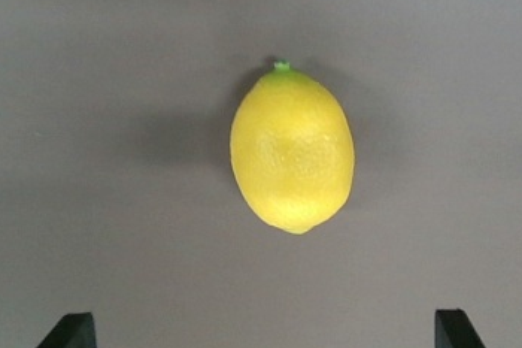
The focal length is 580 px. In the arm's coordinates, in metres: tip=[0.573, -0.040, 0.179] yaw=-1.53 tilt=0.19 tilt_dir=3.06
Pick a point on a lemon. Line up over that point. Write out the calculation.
Lemon: pixel (293, 150)
Where the gripper would land: (285, 158)
Offset right in the picture ≈ 0.003 m
Offset up in the picture ≈ 0.004 m
Picture right, in the arm's axes = (cos(yaw), sin(yaw)) = (cos(-1.53), sin(-1.53)) = (0.041, -0.999)
Picture up, in the arm's axes = (-sin(yaw), cos(yaw)) = (0.999, 0.041)
Move = offset right × picture right + offset up × picture up = 0.003 × (0.041, -0.999) + 0.004 × (0.999, 0.041) = (0.004, -0.003) m
Goal = tip + move = (0.573, -0.040) + (0.004, -0.003) = (0.577, -0.043) m
Length of the move = √(0.004² + (-0.003)²) = 0.005 m
Already lined up (within 0.02 m)? 0.005 < 0.02, so yes
